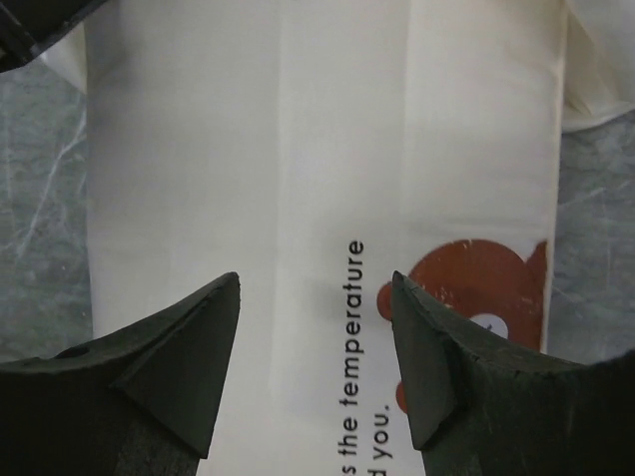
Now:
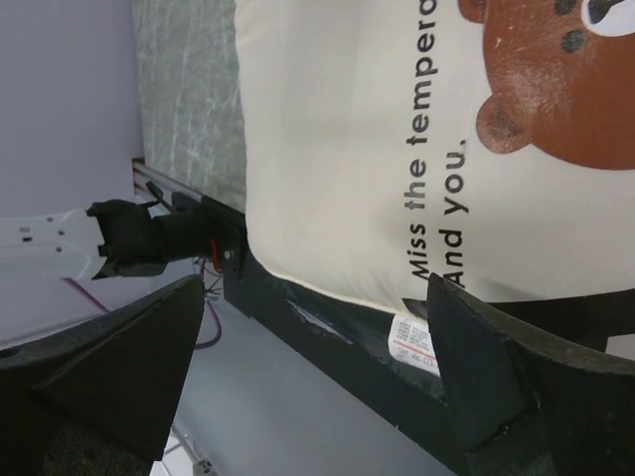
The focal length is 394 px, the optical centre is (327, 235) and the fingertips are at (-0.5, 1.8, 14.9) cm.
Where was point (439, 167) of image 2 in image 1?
[369, 424]
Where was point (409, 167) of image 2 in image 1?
[343, 422]
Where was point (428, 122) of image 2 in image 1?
[358, 389]
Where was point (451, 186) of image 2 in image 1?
[379, 439]
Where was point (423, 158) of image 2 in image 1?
[355, 416]
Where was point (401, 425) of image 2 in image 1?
out of view
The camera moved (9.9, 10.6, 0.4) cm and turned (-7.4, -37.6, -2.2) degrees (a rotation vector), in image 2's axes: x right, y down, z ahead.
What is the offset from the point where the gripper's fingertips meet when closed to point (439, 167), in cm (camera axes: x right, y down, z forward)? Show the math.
In image 1: (369, 424)
Lens distortion: small
Corrected for the turn = (369, 424) rotated by (7.4, 37.6, 2.2) degrees = (678, 424)
Disparity in y = 424 - 167 = 257 px
Pixels from centre = 424 - 235 = 189 px
Depth = (focal length * move down - pixels from centre * move ahead) / disparity = (394 * 10.6 - 189 * 0.4) / 257 = (4176.4 - 75.6) / 257 = 4100.8 / 257 = 16.0 cm
Right of the camera = (x - centre x) * depth / focal length = (439 - 327) * 16.0 / 394 = 4.5 cm
Down from the camera = (y - centre y) * depth / focal length = (167 - 235) * 16.0 / 394 = -2.8 cm
From the fingertips = (right, down, depth) - fingertips = (4.5, -2.8, 16.0) - (-0.5, 1.8, 14.9) = (5.0, -4.6, 1.1) cm
Would the fingertips close on that exact spot? no
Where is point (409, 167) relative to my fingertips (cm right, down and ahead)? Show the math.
In image 1: (343, 422)
Lens distortion: small
Corrected for the turn = (343, 422) rotated by (7.4, 37.6, 2.2) degrees = (636, 410)
Disparity in y = 410 - 167 = 243 px
Pixels from centre = 410 - 235 = 175 px
Depth = (focal length * move down - pixels from centre * move ahead) / disparity = (394 * 10.6 - 175 * 0.4) / 243 = (4176.4 - 70) / 243 = 4106.4 / 243 = 16.9 cm
Right of the camera = (x - centre x) * depth / focal length = (409 - 327) * 16.9 / 394 = 3.5 cm
Down from the camera = (y - centre y) * depth / focal length = (167 - 235) * 16.9 / 394 = -2.9 cm
From the fingertips = (right, down, depth) - fingertips = (3.5, -2.9, 16.9) - (-0.5, 1.8, 14.9) = (4.0, -4.7, 2.0) cm
Would the fingertips close on that exact spot? no
